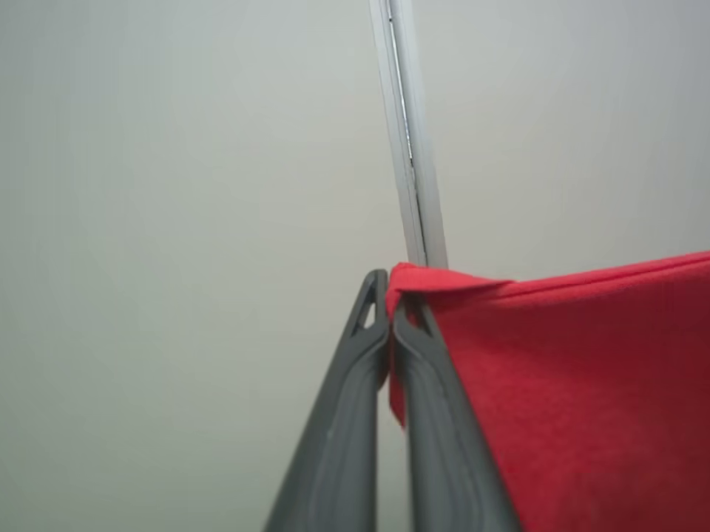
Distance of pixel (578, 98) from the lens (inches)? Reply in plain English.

Relative to the camera, pixel (578, 98) sits at a depth of 24.2 in.

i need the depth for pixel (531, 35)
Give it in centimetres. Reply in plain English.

The range from the camera to pixel (531, 35) is 60.8 cm.

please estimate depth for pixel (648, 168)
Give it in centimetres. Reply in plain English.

Pixel (648, 168) sits 62.2 cm from the camera.

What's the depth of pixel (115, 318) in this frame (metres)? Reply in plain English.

Seen from the camera, pixel (115, 318) lies at a depth of 0.617 m.

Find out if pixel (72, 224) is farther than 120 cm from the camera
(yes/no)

No.

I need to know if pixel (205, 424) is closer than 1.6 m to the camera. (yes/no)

Yes.

